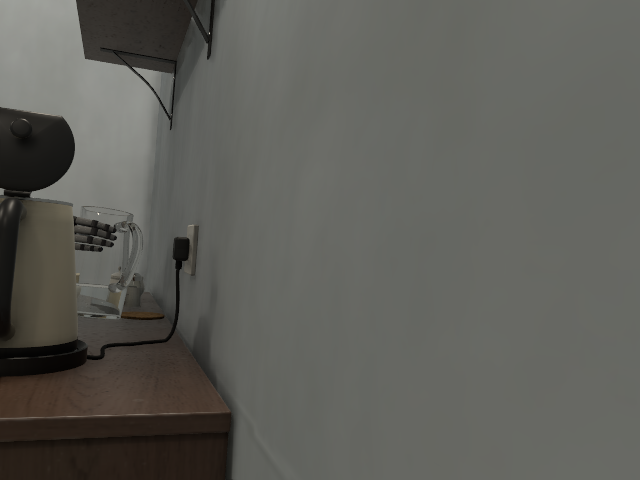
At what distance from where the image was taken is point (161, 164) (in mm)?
1848

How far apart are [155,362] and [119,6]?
2.694 feet

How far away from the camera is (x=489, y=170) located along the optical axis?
21.3cm

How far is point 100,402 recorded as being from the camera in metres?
0.584

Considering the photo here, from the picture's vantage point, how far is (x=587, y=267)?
0.166 meters

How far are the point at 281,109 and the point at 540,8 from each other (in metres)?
0.327

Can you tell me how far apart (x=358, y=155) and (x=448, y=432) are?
6.56 inches

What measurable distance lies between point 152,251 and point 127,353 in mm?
1144

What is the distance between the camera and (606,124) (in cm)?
16.3

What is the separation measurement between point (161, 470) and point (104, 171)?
178.0 centimetres

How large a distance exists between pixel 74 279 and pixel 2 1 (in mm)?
1768

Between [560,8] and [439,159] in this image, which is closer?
[560,8]

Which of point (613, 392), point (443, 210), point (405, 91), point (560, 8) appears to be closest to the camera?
point (613, 392)

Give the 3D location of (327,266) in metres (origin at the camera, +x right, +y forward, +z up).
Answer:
(0.005, 0.365, -0.017)

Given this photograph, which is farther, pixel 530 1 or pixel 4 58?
pixel 4 58

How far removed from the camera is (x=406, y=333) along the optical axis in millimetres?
262

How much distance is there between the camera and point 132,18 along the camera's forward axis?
1.281 meters

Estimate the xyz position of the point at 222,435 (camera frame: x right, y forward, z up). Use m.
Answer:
(-0.102, 0.591, -0.204)

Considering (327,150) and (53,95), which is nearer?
(327,150)

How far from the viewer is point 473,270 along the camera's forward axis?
21.8 centimetres

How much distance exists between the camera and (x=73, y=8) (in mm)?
2111

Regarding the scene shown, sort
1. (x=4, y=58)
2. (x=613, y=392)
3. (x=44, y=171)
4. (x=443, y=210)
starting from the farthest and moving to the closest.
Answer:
1. (x=4, y=58)
2. (x=44, y=171)
3. (x=443, y=210)
4. (x=613, y=392)

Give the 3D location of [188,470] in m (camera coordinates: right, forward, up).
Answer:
(-0.134, 0.579, -0.235)
